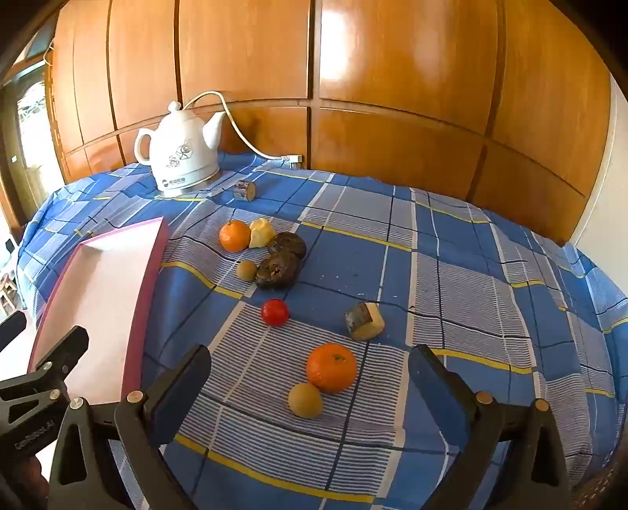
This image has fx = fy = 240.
1. What's the camera depth reading for the red tomato at (274, 312)? Round it.
about 21cm
2. Find a small tan round fruit. Give the pixel, then the depth in cm.
(305, 399), 16cm
3. Point to a dark rind.
(364, 321)
4. camera to the surface at (372, 310) longer than camera to the orange at (332, 368)? Return a boolean.
true
